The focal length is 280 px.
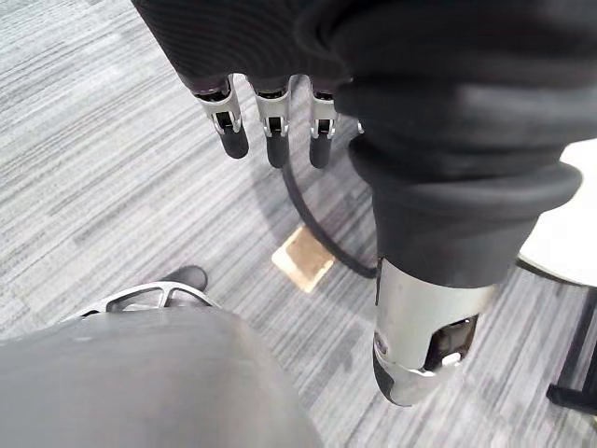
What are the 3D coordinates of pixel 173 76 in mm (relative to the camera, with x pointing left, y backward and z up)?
(289, -612, 339)

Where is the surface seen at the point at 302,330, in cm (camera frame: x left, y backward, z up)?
(0.8, -58.0, -20.2)

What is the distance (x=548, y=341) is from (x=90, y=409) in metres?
0.979

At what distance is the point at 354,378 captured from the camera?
58.9 cm

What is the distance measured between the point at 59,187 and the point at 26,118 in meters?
0.151

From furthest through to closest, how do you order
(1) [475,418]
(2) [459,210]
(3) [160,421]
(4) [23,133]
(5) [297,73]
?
1. (1) [475,418]
2. (4) [23,133]
3. (3) [160,421]
4. (5) [297,73]
5. (2) [459,210]

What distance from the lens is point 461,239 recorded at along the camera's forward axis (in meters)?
0.071

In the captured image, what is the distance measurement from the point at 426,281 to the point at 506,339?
817mm

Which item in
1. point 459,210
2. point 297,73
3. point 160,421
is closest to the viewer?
point 459,210

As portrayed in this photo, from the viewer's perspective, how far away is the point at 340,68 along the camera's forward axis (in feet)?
0.283

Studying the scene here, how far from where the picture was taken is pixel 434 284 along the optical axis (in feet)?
0.264

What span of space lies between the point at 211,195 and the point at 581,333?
1.021 m

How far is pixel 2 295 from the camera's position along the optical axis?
466 mm

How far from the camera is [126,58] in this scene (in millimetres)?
594

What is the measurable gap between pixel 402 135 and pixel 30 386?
20.7 centimetres

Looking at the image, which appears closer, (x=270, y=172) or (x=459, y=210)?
(x=459, y=210)

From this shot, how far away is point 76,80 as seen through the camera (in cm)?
56.1

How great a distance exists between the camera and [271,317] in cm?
56.9

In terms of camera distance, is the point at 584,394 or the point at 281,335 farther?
the point at 584,394

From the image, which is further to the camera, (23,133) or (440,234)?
(23,133)

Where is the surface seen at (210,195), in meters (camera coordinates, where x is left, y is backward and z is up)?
(0.199, -0.584, 0.077)

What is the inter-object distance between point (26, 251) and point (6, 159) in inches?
6.96

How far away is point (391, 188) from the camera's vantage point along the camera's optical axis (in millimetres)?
70
